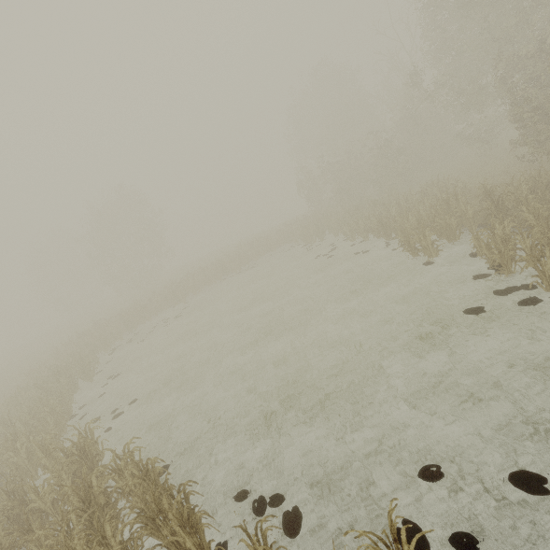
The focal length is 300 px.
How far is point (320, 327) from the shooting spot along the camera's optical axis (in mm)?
12829

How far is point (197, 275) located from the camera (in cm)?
2811

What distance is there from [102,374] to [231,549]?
16.6 meters

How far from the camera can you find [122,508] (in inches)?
282

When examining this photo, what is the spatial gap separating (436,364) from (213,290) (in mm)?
20859

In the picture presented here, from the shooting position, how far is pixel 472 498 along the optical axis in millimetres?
5079

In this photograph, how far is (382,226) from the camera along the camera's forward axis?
1744cm

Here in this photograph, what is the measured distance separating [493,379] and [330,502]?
462cm

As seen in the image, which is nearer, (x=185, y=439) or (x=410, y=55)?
(x=185, y=439)

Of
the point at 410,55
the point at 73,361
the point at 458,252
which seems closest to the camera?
the point at 458,252

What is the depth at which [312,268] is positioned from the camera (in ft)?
66.9

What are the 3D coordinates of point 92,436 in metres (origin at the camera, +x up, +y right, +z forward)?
(-5.45, -6.14, 9.97)

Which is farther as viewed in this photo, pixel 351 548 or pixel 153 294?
pixel 153 294

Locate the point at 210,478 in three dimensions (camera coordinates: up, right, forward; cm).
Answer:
(-532, -168, 776)

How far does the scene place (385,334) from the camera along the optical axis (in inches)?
409

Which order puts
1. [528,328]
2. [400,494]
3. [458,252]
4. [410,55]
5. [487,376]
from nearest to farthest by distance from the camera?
[400,494] < [487,376] < [528,328] < [458,252] < [410,55]

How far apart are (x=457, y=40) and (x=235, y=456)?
83.5 ft

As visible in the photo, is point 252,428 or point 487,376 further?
point 252,428

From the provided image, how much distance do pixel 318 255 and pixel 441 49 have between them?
1532cm

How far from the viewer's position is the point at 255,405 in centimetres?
985

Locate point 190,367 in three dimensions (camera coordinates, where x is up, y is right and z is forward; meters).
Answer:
(-4.56, -4.19, 14.62)

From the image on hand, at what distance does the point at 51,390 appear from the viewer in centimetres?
1572

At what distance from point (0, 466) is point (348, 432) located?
14.7 meters
